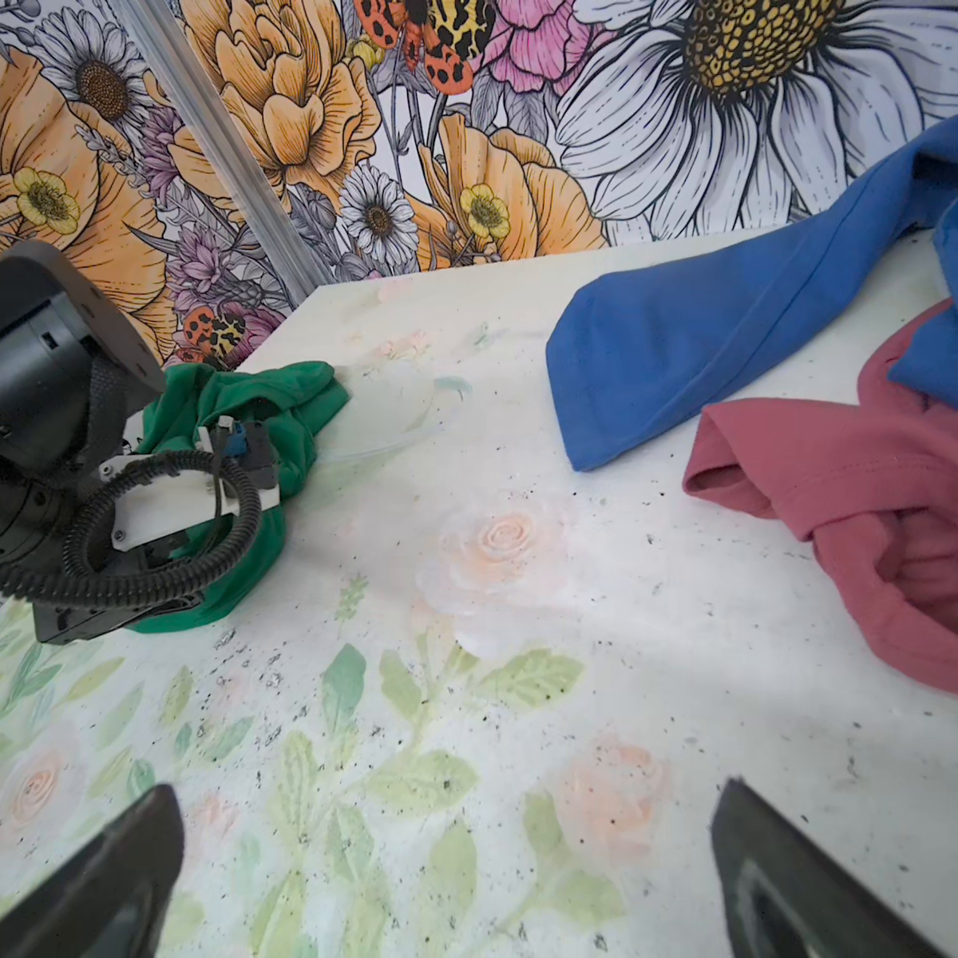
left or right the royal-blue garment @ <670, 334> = right
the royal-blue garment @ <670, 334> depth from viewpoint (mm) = 363
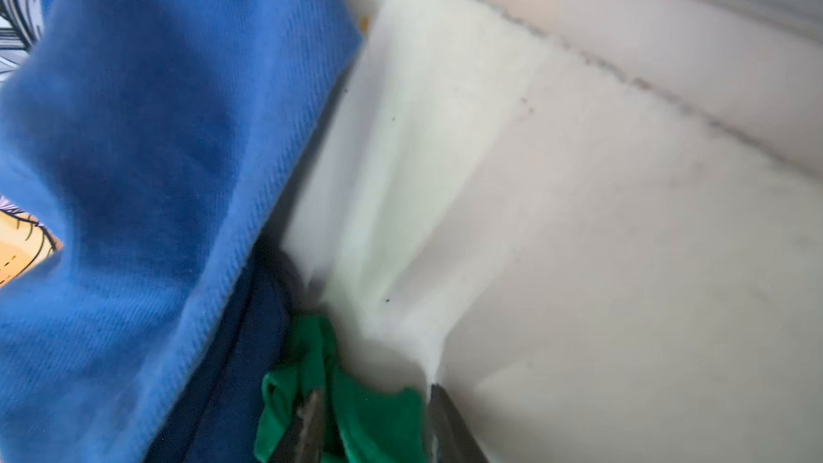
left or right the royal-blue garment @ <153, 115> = left
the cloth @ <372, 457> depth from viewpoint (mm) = 102
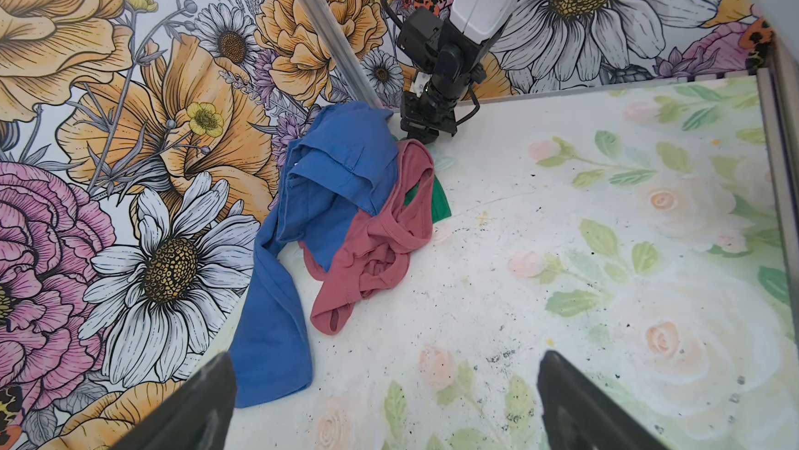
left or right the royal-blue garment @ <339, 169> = left
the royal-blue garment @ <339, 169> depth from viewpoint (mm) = 450
